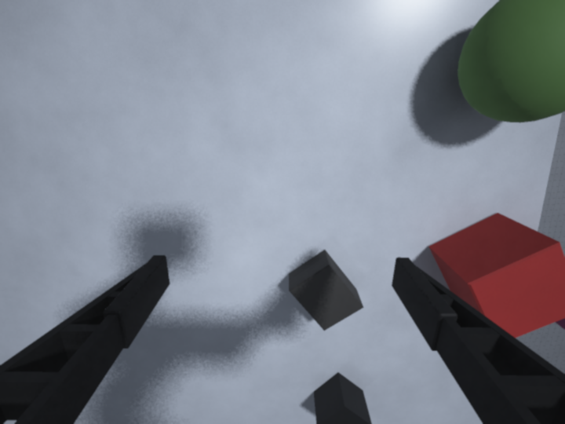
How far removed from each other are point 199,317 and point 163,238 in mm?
78

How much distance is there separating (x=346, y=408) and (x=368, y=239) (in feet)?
0.47

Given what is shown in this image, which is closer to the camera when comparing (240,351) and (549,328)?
(240,351)

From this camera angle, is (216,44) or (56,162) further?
(56,162)

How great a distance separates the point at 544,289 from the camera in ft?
0.57

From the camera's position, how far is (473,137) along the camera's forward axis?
0.649 feet

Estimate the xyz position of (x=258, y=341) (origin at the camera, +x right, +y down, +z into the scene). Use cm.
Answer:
(-2.1, 11.5, 25.8)

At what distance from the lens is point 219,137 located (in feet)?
0.66

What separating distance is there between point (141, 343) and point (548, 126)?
360 mm

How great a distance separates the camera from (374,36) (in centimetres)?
18.0

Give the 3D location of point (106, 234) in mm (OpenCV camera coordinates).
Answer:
(-139, 18, 228)

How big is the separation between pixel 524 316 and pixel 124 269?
28.7cm

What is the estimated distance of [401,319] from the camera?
247mm

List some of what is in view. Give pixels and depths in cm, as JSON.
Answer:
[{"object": "block", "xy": [324, 290], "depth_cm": 21.0}, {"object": "ball", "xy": [516, 61], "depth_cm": 13.3}, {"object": "cube", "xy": [505, 272], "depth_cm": 17.0}]

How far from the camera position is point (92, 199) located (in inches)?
8.61

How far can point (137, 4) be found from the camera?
0.582 feet

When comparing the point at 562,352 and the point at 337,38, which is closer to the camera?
the point at 337,38

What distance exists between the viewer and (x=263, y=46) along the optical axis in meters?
0.18
